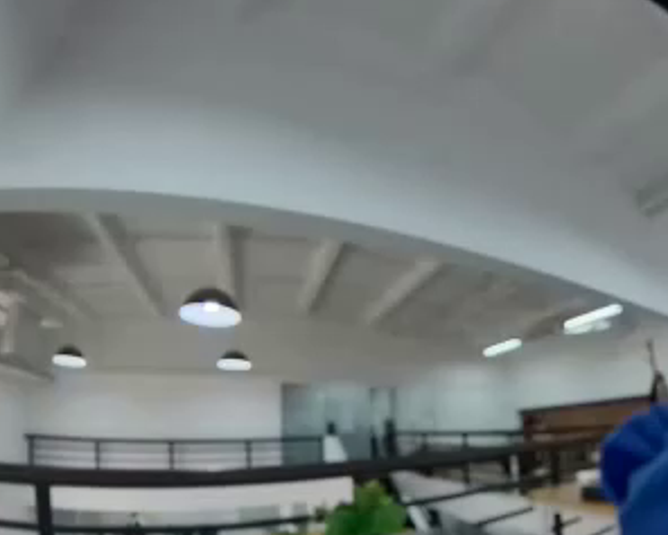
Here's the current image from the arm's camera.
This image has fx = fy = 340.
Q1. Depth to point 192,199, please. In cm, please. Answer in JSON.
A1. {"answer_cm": 172.4}

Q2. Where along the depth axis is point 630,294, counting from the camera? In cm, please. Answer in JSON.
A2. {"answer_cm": 232.4}

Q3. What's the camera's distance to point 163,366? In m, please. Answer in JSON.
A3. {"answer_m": 5.775}

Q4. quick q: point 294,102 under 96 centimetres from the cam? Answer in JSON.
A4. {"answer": false}

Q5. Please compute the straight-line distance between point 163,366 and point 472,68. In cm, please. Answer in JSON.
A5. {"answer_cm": 600.1}

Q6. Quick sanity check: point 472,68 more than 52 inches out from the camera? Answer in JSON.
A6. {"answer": true}

